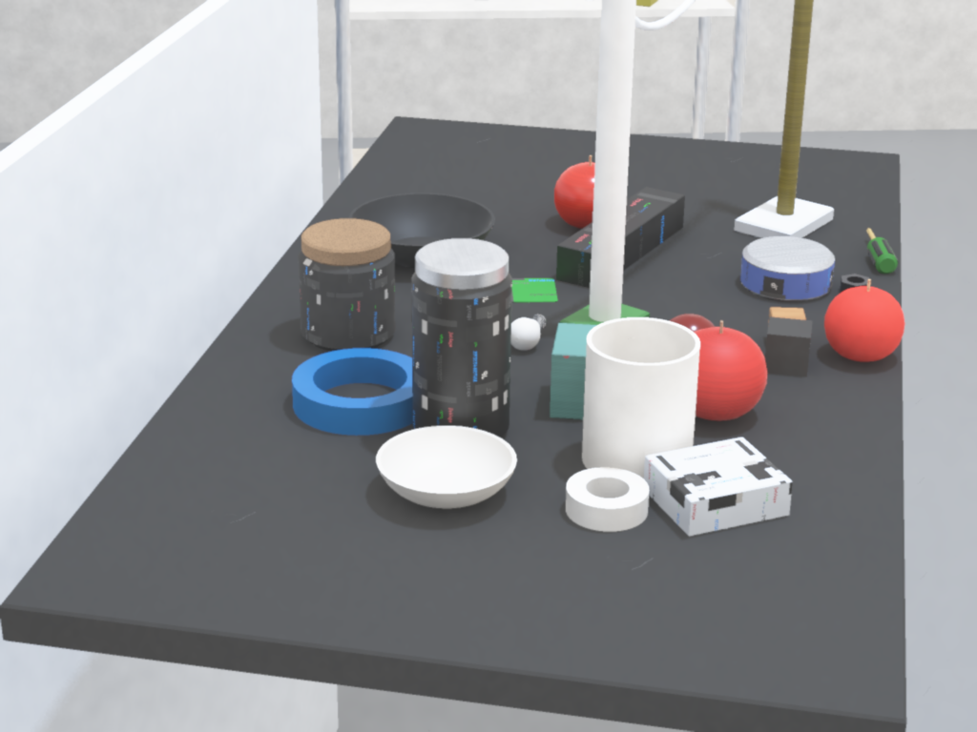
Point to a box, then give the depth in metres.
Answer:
(717, 486), 1.287 metres

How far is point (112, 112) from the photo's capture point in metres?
1.542

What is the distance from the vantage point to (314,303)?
1.532 meters

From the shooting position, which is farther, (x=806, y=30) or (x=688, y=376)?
(x=806, y=30)

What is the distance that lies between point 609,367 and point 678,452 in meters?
0.084

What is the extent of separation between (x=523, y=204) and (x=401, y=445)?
1.908ft

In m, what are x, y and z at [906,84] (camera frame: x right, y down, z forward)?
(1.156, -0.779, 4.980)

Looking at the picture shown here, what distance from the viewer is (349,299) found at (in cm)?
152.1

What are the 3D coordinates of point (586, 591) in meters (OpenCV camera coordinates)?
(0.066, 0.152, 1.216)

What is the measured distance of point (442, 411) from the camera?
1.375 metres

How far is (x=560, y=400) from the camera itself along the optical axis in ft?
4.711

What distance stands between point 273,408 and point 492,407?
19.1cm

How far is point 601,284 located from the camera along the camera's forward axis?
1.562 meters

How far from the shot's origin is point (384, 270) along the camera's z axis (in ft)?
5.016

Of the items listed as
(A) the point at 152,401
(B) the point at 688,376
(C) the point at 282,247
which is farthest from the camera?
(C) the point at 282,247

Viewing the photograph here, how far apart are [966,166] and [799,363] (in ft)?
11.313

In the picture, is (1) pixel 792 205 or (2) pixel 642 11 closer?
(1) pixel 792 205

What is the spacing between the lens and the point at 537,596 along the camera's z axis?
1.210m
